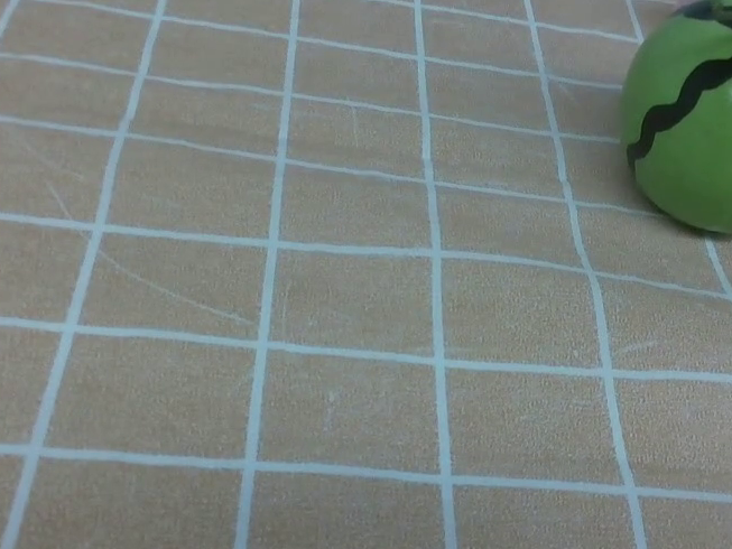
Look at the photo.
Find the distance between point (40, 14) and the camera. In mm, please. 365 mm.
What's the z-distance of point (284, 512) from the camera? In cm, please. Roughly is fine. 23 cm.
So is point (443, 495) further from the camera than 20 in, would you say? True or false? False.
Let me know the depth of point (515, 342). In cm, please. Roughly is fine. 28 cm.
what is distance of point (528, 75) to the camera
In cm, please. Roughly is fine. 39 cm.
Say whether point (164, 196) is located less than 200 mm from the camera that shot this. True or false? False.
